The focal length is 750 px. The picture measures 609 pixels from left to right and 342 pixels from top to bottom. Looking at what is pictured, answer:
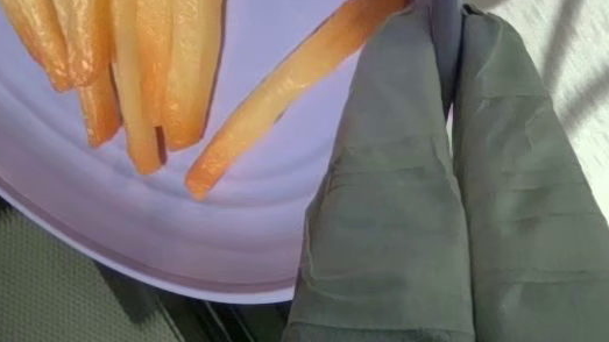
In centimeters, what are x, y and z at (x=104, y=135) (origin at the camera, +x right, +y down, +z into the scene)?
(-5.2, -1.0, 20.2)

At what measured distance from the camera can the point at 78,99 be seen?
0.196 m

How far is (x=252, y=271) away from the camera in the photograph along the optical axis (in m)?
0.183

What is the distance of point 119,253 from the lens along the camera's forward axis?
205 millimetres

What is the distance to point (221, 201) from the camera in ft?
0.633

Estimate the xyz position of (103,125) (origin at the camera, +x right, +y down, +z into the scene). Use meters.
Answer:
(-0.052, -0.012, 0.200)

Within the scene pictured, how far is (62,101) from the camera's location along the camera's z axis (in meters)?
0.212

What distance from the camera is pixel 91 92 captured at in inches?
7.61

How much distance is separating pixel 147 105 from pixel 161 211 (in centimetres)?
3.1

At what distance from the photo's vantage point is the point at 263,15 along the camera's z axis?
16.0 cm

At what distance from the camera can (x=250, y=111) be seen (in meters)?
0.167

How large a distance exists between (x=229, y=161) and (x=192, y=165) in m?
0.013

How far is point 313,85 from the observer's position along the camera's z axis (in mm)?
155

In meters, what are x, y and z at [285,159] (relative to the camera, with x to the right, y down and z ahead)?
(-0.004, -0.003, 0.175)

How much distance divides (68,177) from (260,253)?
6.6cm
